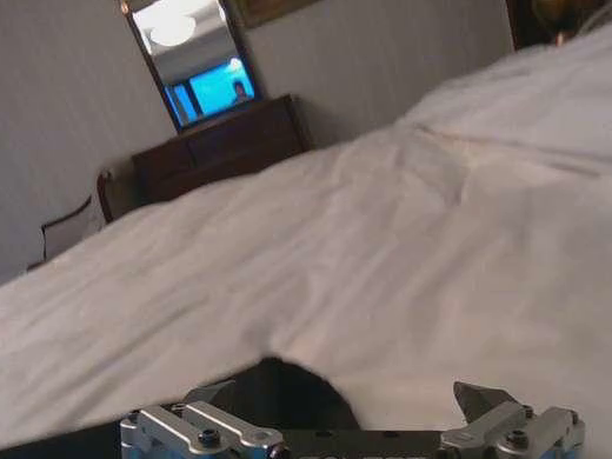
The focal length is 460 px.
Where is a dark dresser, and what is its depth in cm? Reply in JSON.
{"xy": [239, 142], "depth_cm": 302.5}
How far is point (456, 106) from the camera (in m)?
0.882
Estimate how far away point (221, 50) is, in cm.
325.5
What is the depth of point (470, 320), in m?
0.301
